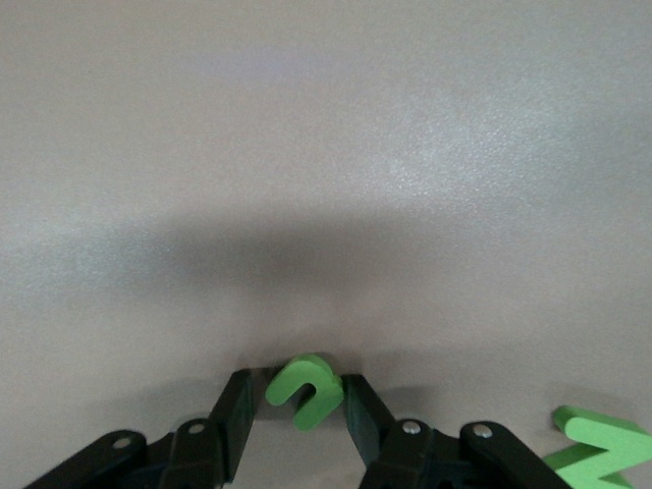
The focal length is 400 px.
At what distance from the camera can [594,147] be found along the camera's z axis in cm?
13.4

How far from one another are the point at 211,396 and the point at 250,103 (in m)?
0.113

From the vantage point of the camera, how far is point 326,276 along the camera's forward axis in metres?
0.146

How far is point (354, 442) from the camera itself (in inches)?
5.96

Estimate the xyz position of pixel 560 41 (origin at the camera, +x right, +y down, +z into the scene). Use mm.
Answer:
(78, -69, 131)

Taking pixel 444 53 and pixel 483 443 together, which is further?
pixel 444 53

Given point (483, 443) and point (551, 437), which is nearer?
point (483, 443)

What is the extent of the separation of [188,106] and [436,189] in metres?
0.095

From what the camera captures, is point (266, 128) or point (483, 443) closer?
point (483, 443)

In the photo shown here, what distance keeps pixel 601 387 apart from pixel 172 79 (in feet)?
0.632

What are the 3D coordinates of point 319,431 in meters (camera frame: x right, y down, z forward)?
(-0.003, 0.072, 0.152)

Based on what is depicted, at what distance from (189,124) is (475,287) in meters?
0.120

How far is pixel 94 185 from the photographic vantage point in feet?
0.494

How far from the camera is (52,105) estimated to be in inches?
5.87

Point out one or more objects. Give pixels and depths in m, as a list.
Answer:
- green letter [321,402]: 0.144 m

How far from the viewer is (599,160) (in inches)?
5.27

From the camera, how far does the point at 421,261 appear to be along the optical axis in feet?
0.468

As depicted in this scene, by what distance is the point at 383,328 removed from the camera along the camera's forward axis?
14.6 cm
